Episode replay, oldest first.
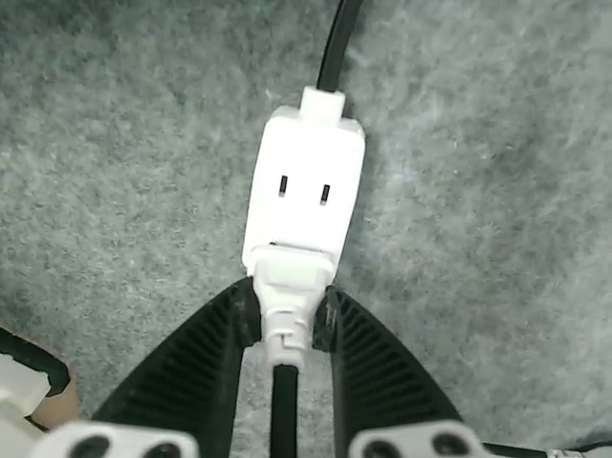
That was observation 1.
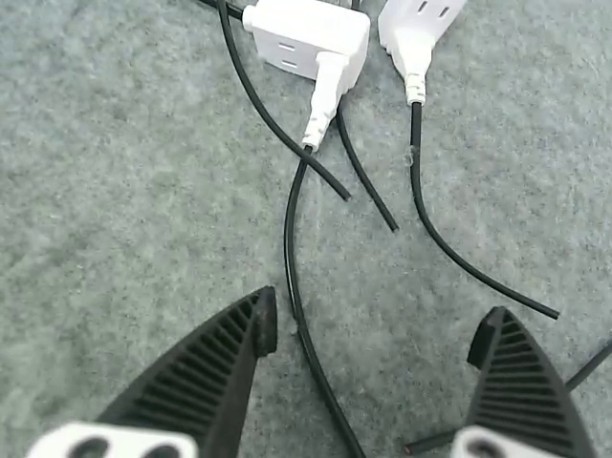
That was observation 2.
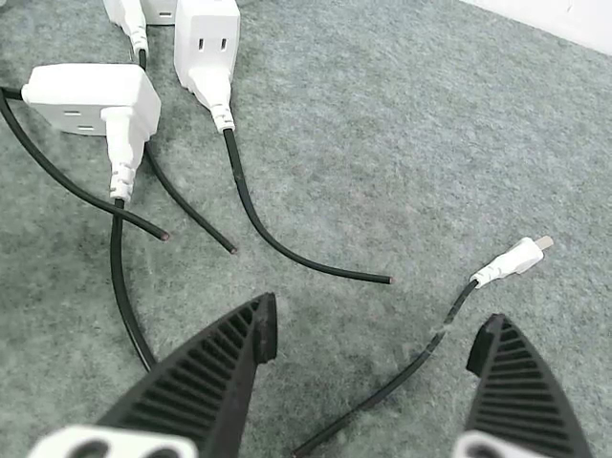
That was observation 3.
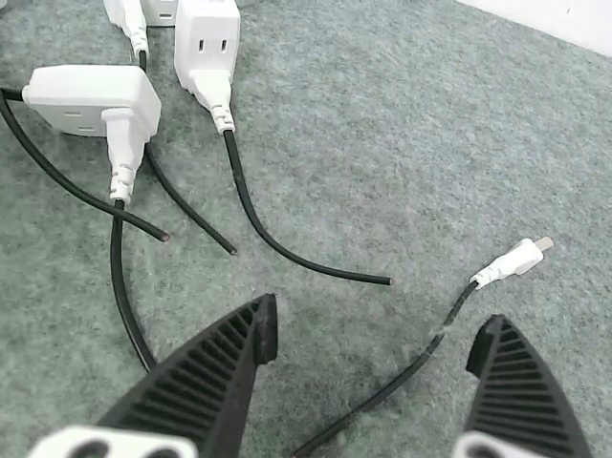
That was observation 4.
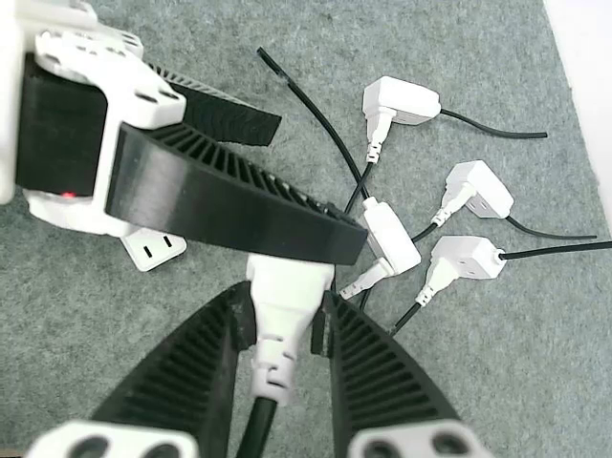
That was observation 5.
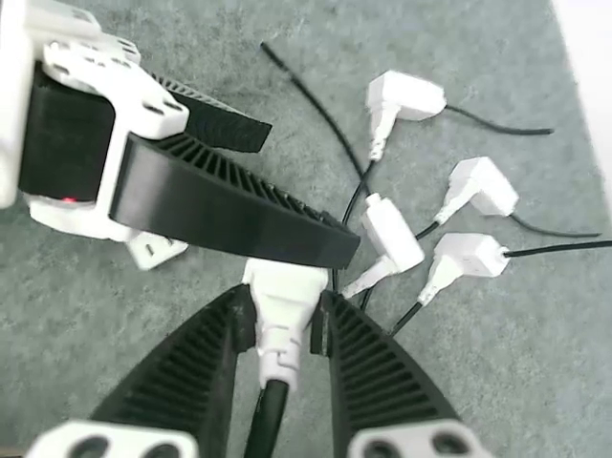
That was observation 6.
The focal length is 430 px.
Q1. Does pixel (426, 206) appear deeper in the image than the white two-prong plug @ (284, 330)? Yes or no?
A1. Yes

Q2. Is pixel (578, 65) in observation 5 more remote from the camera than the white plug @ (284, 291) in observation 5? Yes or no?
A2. Yes

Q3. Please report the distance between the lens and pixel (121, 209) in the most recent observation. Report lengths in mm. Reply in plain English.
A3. About 107 mm from the camera.

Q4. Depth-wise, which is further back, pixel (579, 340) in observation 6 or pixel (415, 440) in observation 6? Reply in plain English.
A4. The more distant is pixel (579, 340) in observation 6.

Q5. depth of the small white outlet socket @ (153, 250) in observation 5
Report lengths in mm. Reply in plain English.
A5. Depth: 246 mm.

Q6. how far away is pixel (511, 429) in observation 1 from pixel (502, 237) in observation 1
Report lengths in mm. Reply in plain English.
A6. It's about 98 mm.

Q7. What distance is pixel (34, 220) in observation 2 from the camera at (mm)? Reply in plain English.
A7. 152 mm from the camera.

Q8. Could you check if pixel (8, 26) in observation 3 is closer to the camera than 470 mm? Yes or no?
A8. Yes

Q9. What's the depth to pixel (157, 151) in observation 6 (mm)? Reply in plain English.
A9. It's 104 mm away.

